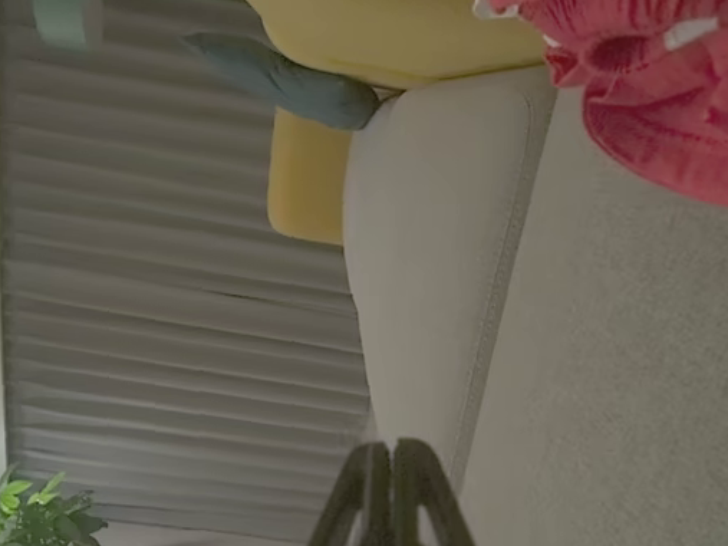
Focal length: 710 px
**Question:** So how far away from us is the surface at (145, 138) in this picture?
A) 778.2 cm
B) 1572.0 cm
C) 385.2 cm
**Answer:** C

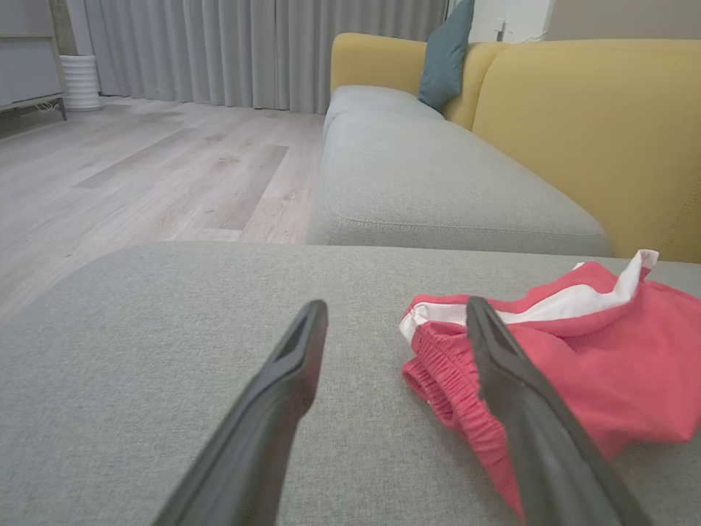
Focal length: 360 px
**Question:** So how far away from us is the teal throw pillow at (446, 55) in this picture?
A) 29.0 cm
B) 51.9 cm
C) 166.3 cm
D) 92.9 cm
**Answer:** C

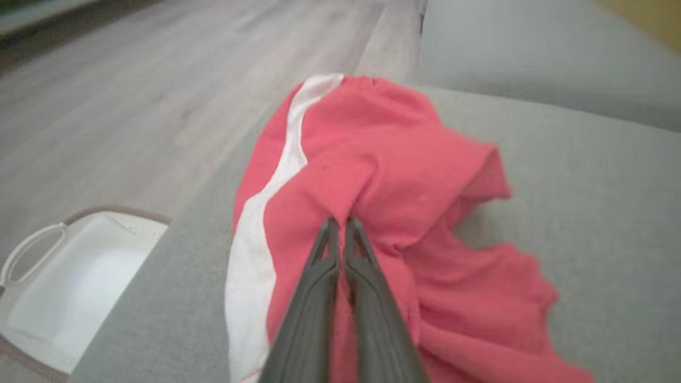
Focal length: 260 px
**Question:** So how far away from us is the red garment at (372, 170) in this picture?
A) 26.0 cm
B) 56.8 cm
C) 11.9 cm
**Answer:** C

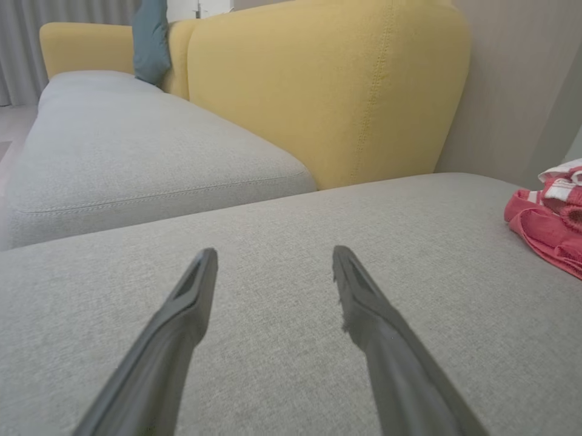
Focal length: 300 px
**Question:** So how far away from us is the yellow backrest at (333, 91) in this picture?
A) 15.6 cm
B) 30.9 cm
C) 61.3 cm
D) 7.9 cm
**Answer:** C

